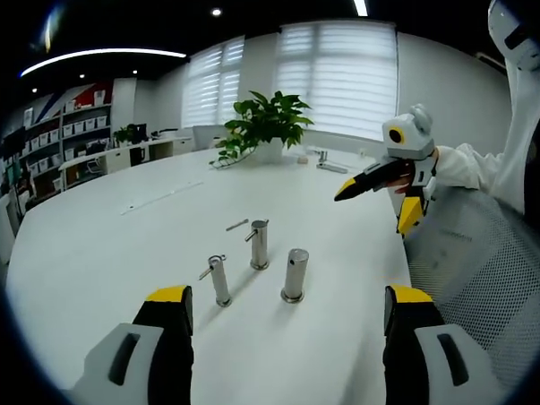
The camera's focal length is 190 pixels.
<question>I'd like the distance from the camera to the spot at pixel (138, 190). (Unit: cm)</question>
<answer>Depth: 49.9 cm.</answer>
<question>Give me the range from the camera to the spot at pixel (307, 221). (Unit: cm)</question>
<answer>Looks like 37.3 cm.</answer>
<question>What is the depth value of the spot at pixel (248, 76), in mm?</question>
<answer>I'd say 2565 mm.</answer>
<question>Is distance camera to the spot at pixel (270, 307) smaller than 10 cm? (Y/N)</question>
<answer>N</answer>
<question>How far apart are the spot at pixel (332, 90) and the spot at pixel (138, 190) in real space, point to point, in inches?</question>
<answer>About 95.3 in.</answer>
